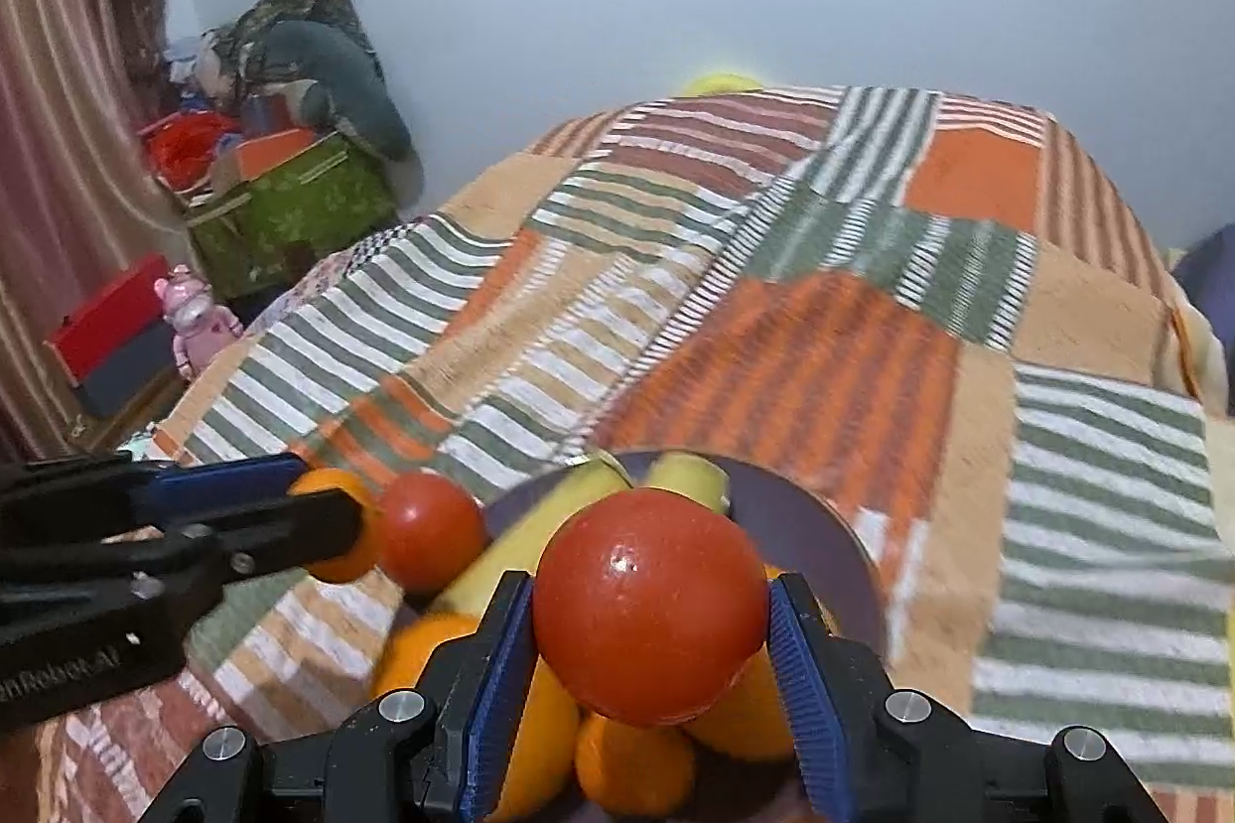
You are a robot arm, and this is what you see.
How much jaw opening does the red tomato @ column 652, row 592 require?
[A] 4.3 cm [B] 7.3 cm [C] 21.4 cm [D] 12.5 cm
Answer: A
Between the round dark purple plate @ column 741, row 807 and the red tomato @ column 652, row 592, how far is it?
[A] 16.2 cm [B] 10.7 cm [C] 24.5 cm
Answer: B
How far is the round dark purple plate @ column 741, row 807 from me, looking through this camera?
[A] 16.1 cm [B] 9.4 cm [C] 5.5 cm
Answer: A
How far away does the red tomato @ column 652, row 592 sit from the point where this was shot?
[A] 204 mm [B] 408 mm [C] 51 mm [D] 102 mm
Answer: D
